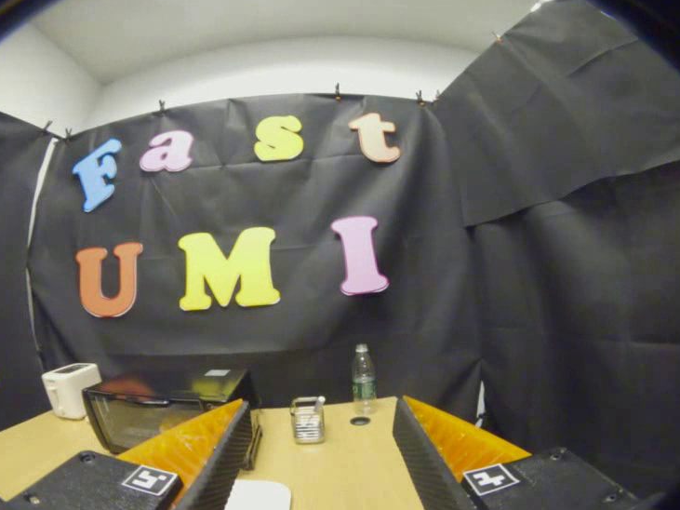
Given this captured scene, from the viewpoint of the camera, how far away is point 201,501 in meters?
0.053

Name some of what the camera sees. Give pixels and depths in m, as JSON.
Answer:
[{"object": "bare white plate", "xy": [256, 503], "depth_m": 0.304}]

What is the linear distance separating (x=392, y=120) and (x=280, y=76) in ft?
2.143

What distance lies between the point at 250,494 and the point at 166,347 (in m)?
0.709

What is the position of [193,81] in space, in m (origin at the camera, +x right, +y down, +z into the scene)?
(-0.760, -1.120, 1.230)

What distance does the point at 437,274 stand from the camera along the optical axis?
3.440 ft

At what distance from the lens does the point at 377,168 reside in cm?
118.6

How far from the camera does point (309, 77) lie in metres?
1.319

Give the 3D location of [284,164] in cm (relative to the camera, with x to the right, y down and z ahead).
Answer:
(-21.9, -42.2, 115.1)

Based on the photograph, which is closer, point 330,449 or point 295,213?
point 330,449

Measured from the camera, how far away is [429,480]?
3.00 inches

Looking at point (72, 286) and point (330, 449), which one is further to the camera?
point (72, 286)

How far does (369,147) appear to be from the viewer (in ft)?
3.974

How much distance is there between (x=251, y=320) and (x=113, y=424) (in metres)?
0.613

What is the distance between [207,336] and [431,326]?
78.0cm

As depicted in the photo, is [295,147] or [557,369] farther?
[295,147]

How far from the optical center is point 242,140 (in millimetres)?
1167

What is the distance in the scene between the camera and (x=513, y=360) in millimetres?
808
